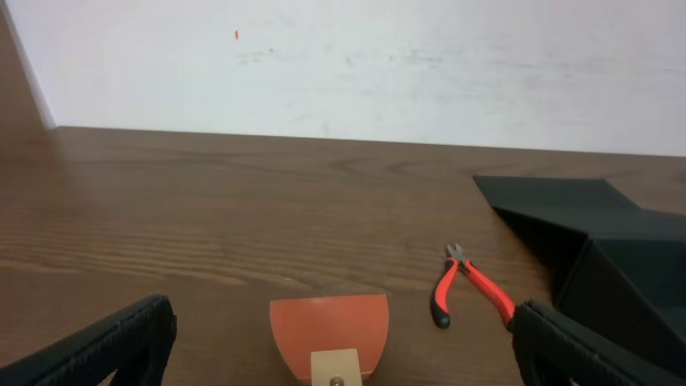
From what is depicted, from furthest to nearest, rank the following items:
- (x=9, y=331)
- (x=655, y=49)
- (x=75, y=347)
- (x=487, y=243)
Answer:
(x=655, y=49), (x=487, y=243), (x=9, y=331), (x=75, y=347)

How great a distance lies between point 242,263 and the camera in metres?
0.35

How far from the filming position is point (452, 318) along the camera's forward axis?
0.971ft

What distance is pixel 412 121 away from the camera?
58.5 cm

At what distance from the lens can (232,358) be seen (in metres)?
0.26

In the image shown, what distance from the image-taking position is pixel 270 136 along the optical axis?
0.61 meters

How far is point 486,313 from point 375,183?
0.763ft

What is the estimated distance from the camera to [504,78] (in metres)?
0.54

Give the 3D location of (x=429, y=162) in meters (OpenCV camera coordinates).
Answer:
(0.131, -0.049, 0.548)

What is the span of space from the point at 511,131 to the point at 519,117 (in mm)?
25

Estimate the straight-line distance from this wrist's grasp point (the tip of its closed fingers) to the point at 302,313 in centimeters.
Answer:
19.8

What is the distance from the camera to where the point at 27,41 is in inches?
22.26

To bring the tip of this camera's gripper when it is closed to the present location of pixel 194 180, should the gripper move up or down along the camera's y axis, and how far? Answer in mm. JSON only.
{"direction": "up", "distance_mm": 52}

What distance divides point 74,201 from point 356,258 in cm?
36.6

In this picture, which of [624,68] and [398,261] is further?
[624,68]

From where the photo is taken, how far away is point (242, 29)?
0.53 metres

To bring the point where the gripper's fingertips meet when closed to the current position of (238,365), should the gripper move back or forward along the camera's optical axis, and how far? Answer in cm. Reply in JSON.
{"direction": "forward", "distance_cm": 16.1}

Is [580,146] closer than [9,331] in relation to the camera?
No

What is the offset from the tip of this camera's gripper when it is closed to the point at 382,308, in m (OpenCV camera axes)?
(0.031, 0.060, 0.191)

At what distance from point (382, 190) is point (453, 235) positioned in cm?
11.9

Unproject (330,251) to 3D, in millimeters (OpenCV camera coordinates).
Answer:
(-16, 60, 366)

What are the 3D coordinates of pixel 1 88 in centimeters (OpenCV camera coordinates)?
(-54.8, -16.7, 54.9)

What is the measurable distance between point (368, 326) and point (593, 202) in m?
0.37

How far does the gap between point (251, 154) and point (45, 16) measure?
0.39m

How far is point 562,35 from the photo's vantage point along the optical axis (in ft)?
1.65

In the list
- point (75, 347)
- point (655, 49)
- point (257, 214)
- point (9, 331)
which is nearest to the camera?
point (75, 347)
